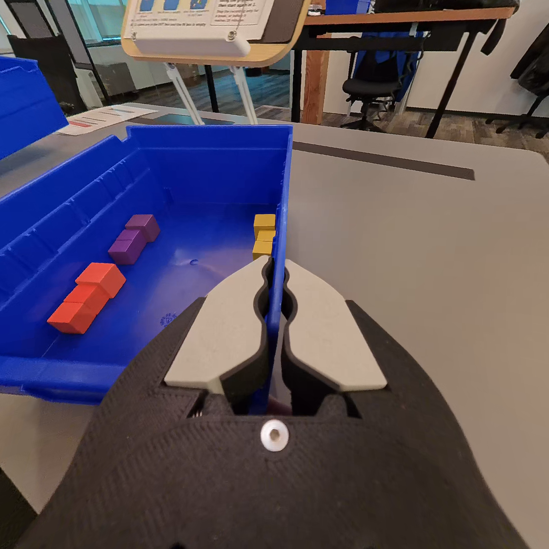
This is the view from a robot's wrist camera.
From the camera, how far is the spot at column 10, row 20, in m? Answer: 3.317 m
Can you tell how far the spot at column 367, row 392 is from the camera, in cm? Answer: 6.3 cm
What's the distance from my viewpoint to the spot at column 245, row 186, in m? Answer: 0.334 m
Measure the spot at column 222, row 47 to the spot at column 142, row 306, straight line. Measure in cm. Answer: 35.3 cm
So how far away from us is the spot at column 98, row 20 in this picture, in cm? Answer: 412.6 cm
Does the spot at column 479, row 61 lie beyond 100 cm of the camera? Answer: yes
